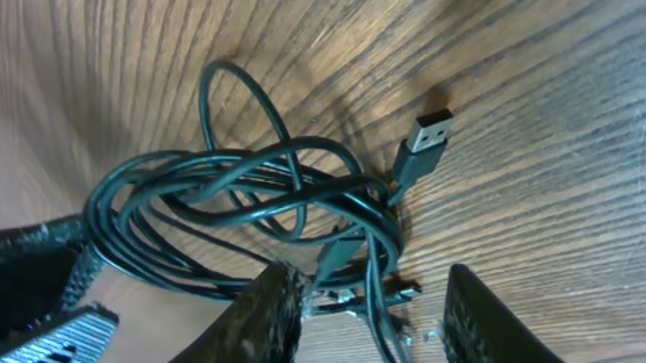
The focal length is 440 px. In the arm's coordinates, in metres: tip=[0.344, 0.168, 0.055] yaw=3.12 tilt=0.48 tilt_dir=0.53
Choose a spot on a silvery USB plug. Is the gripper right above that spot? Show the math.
Silvery USB plug: at (430, 135)
Spot straight below the gripper: (460, 119)
Error right in the picture ≈ -0.007 m
Error up in the picture ≈ -0.004 m
Picture right, in the arm's axes = (cos(yaw), sin(yaw)) = (cos(3.12), sin(3.12)) = (-1.000, 0.022)
Picture up, in the arm's axes = (-sin(yaw), cos(yaw)) = (-0.022, -1.000)
Move = error right * picture right + error up * picture up = -0.007 * (-1.000, 0.022) + (-0.004) * (-0.022, -1.000) = (0.007, 0.004) m
Target = tip + move = (0.344, 0.168) + (0.007, 0.004) = (0.351, 0.172) m
Length of the move = sqrt(0.007^2 + 0.004^2) = 0.008 m
Lined up (within 0.02 m)? 0.008 < 0.02, so yes
